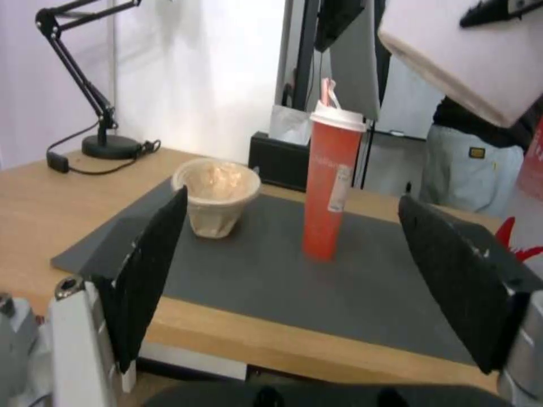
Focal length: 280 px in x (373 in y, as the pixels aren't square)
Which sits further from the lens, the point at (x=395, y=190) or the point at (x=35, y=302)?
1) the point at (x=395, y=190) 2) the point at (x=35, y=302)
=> 1) the point at (x=395, y=190)
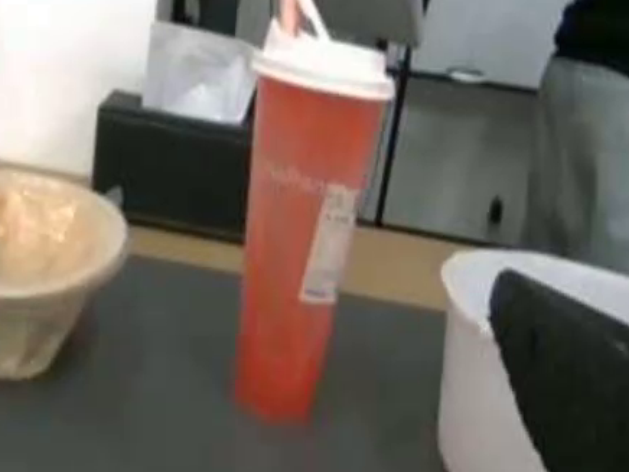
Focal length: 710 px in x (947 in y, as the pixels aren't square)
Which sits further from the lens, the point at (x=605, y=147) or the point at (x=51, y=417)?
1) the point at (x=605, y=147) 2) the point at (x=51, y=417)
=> 1) the point at (x=605, y=147)
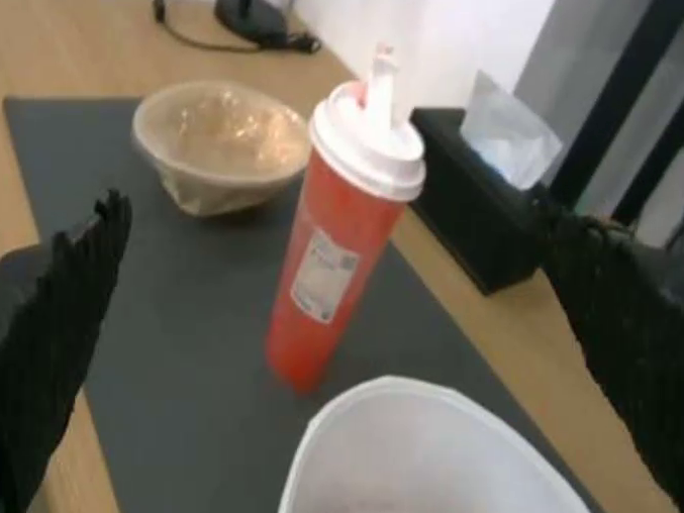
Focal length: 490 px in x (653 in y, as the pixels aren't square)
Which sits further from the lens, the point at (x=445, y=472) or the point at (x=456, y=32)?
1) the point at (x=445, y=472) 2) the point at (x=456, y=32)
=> 2) the point at (x=456, y=32)
